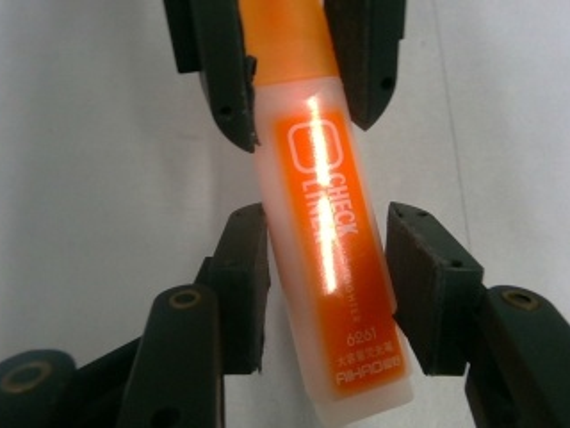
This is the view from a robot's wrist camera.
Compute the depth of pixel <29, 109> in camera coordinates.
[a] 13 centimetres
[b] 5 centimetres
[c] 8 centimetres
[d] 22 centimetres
[a] 13 centimetres

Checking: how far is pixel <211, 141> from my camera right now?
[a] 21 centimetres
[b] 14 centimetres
[b] 14 centimetres

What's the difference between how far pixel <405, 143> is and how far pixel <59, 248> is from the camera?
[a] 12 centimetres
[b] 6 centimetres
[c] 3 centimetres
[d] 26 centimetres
[c] 3 centimetres

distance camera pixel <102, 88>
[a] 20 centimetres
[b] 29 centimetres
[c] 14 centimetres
[c] 14 centimetres

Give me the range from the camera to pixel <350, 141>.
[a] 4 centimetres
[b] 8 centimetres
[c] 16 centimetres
[b] 8 centimetres

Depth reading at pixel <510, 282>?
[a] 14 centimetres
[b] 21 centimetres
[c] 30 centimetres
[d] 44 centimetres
[a] 14 centimetres

